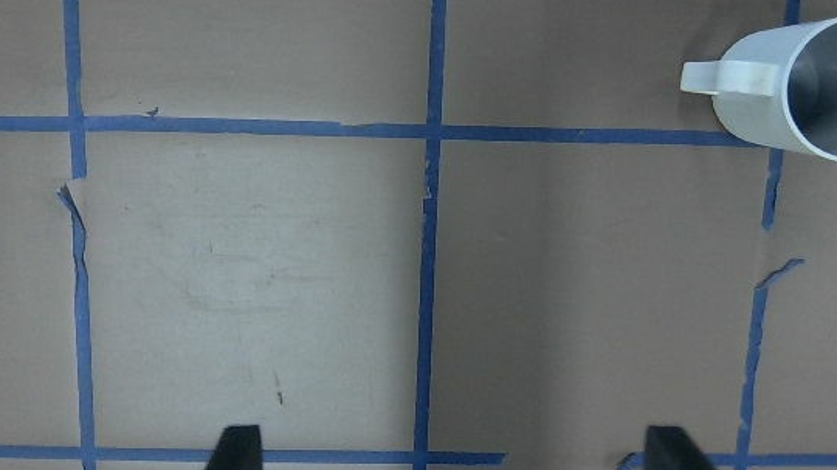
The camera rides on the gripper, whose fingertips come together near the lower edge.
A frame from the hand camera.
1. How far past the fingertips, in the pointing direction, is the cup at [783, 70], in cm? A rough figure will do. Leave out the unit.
25
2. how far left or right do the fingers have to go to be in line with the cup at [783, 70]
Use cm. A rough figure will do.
right by 20
